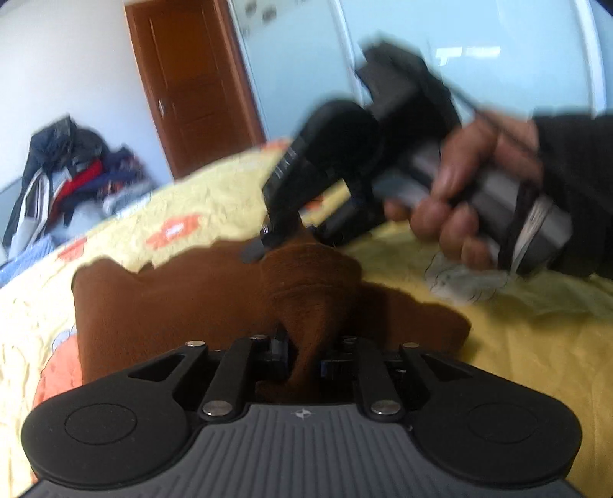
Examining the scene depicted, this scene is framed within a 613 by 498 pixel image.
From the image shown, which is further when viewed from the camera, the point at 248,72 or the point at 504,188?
the point at 248,72

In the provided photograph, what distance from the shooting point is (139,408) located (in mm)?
53

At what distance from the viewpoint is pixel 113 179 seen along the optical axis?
161.7 centimetres

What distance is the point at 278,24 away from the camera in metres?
0.932

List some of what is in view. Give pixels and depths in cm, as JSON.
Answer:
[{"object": "reddish-brown door", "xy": [190, 84], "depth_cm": 205.0}, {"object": "pale yellow bedsheet", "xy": [537, 344], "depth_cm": 11.1}]

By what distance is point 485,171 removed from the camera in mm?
100

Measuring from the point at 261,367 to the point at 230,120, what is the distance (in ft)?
8.939

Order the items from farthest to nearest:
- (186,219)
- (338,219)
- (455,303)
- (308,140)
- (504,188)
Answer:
(186,219)
(338,219)
(455,303)
(308,140)
(504,188)

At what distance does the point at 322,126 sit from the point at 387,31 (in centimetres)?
79.4

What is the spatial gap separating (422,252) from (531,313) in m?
0.098

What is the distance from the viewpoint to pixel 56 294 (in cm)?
31.2

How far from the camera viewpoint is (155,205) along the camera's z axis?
52.9 centimetres

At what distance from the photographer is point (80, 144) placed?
4.535 ft

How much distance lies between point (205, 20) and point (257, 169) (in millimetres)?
2523

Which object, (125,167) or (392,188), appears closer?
(392,188)

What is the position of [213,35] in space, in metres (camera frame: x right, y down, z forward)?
(-0.812, -2.021, 1.970)

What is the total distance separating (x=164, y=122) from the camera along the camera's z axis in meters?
2.029

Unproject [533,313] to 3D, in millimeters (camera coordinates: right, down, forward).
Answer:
(139, 35, 128)
